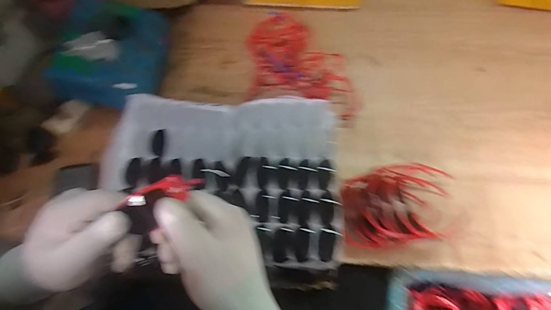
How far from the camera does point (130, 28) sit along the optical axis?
66.6cm

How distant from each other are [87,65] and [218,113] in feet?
0.973

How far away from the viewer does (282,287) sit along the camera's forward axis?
0.490m

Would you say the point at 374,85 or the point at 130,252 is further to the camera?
the point at 374,85

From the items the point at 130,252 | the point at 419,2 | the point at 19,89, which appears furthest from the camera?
the point at 419,2

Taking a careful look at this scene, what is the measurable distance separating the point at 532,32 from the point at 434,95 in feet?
1.262

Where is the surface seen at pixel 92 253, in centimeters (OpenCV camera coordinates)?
(-15.6, 8.4, 25.1)

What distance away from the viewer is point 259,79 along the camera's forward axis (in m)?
0.714

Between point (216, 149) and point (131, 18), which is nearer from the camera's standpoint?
point (216, 149)

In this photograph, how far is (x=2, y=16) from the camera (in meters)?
0.640

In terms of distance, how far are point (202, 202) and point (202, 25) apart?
25.46 inches

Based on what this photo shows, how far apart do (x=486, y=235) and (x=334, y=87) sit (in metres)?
0.424

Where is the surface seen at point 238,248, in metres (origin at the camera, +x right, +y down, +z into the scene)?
(-0.030, 0.076, 0.236)

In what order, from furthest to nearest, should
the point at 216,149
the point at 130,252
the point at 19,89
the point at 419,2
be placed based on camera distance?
the point at 419,2
the point at 19,89
the point at 216,149
the point at 130,252

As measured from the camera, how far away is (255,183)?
49.9 cm

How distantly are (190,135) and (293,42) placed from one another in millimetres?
367

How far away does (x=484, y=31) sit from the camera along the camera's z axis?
805 millimetres

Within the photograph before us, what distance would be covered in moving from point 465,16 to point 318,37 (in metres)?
0.448

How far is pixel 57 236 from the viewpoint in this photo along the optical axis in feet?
0.789

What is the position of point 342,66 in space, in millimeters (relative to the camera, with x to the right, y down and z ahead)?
(164, -217, 715)

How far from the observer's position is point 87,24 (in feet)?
2.301

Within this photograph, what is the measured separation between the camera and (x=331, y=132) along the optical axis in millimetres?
547

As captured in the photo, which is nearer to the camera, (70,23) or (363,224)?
(363,224)
